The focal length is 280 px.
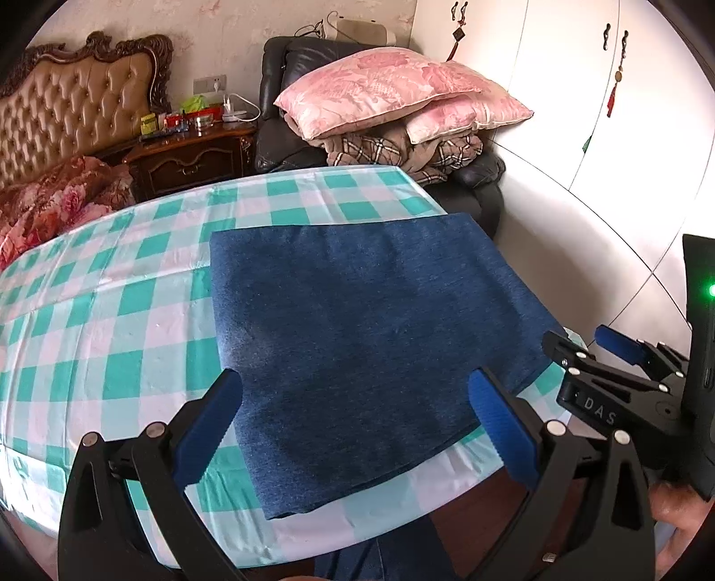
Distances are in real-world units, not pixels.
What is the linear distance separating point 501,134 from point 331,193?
0.841 metres

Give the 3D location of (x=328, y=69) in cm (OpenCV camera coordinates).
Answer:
(-9.7, -72.3, 66.2)

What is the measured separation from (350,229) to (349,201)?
0.178m

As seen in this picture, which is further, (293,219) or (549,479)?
(293,219)

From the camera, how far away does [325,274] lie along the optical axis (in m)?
0.259

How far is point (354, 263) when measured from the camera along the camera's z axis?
0.273 metres

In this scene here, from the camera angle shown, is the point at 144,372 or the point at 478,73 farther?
the point at 478,73

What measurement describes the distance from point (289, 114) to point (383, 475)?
953mm

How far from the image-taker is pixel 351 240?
0.286 metres

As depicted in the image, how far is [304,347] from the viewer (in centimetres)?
20.4

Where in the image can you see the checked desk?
(112, 312)

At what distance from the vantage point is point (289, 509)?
0.413 feet

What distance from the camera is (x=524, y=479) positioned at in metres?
0.056

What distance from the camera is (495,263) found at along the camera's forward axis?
0.291m

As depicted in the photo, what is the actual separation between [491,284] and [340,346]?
17.9 cm

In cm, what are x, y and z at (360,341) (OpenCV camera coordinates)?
(0.2, 3.7, 21.7)

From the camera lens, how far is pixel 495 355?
221 mm
